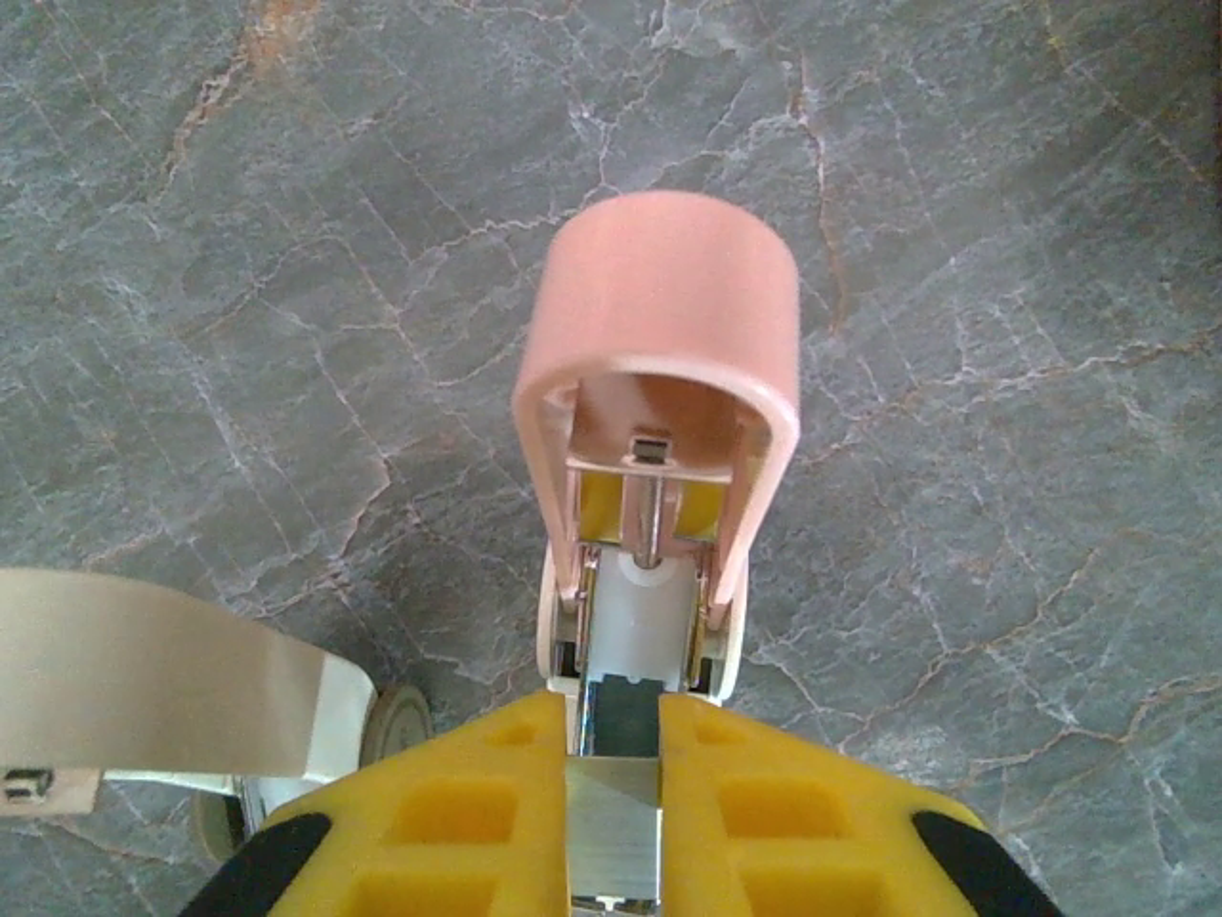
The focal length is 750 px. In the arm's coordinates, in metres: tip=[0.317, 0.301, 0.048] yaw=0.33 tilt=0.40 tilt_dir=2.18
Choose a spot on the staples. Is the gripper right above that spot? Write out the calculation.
Staples: pixel (615, 824)
Going straight down, the gripper lands at: (628, 706)
Gap right in the image ≈ -0.001 m
Gap up in the image ≈ -0.012 m
Image right, in the arm's axes = (cos(yaw), sin(yaw)) = (cos(0.33), sin(0.33)) = (0.946, 0.324)
Image up, in the arm's axes = (-sin(yaw), cos(yaw)) = (-0.324, 0.946)
Move = gap right × image right + gap up × image up = -0.001 × (0.946, 0.324) + (-0.012) × (-0.324, 0.946) = (0.003, -0.012) m
New position = tip + move = (0.317, 0.301) + (0.003, -0.012) = (0.320, 0.289) m
Distance to move = √(0.003² + (-0.012)²) = 0.012 m
Lined up (within 0.02 m)? 0.012 < 0.02, so yes
